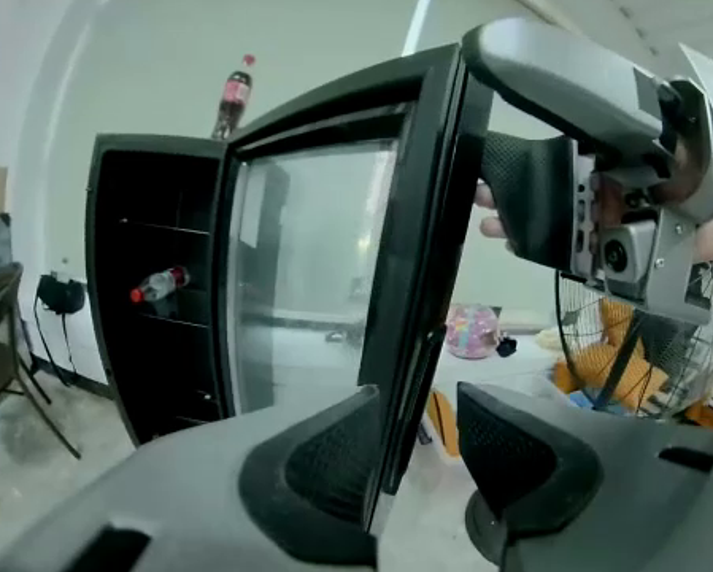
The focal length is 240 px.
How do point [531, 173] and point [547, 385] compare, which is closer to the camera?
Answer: point [531, 173]
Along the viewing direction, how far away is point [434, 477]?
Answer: 72.2 centimeters
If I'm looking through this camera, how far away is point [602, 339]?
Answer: 102.1 centimeters
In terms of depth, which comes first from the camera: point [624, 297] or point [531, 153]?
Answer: point [624, 297]
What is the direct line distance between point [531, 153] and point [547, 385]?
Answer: 146.3 centimeters
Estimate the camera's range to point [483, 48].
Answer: 5.1 centimeters
